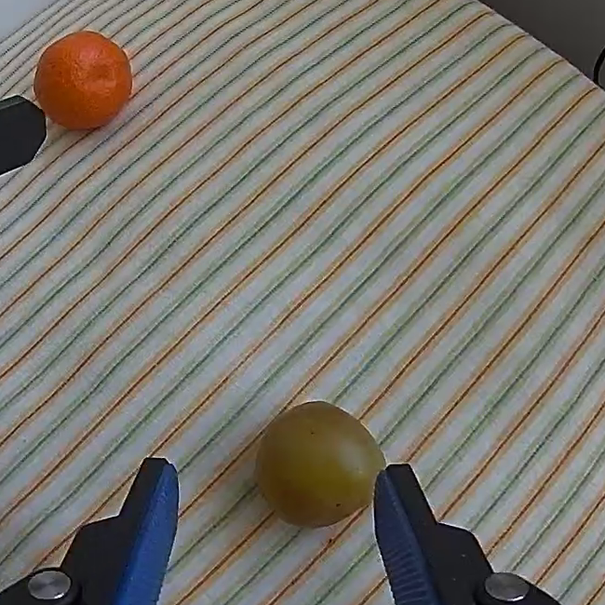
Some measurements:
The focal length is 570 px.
<question>Ignore everything else; how wide is the brown fruit at pixel <320, 460>? Answer in a sentence.</question>
<answer>I'd say 0.031 metres.</answer>
<question>If I'm looking through this camera, how far away is the brown fruit at pixel <320, 460>? Answer in a sentence.</question>
<answer>It's roughly 0.138 metres from the lens.</answer>
